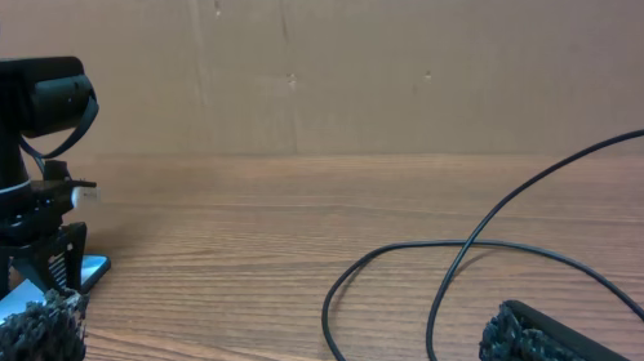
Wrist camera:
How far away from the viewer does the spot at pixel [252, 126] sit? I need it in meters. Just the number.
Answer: 0.656
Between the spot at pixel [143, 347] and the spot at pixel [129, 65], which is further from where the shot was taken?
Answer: spot at pixel [129, 65]
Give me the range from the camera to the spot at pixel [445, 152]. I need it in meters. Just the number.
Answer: 0.613
